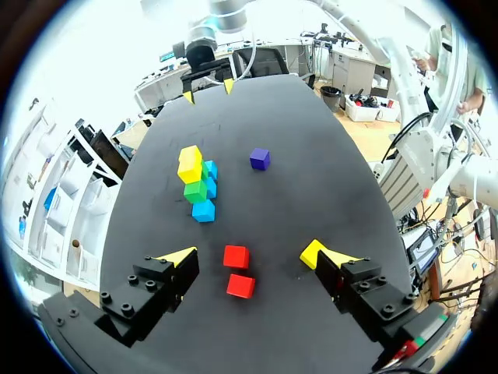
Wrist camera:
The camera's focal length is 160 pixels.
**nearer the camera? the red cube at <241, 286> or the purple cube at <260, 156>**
The red cube

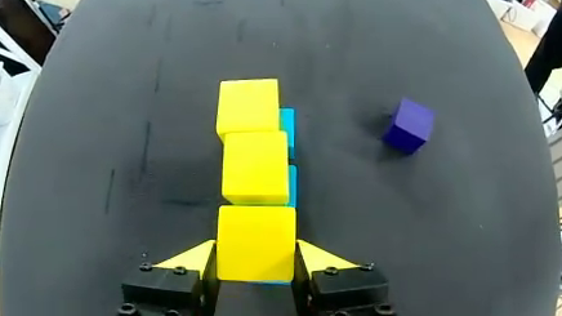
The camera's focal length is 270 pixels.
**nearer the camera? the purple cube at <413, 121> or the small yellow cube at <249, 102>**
The small yellow cube

